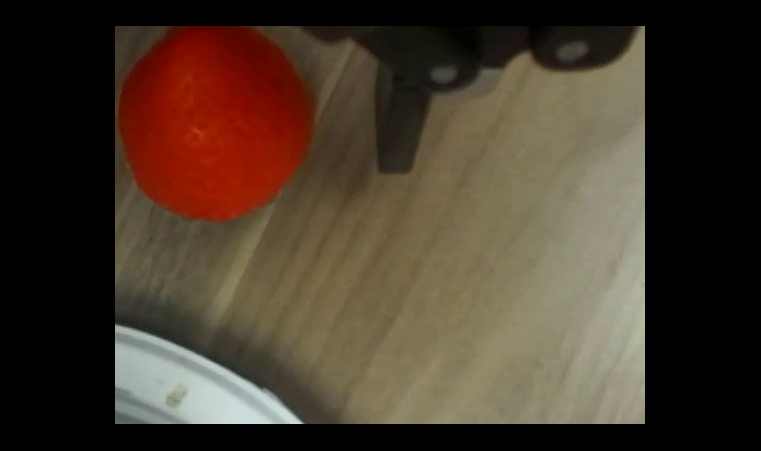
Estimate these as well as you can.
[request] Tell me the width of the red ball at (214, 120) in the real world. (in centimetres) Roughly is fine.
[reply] About 4 cm across.
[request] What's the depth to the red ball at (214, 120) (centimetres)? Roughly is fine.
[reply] 15 cm from the camera.
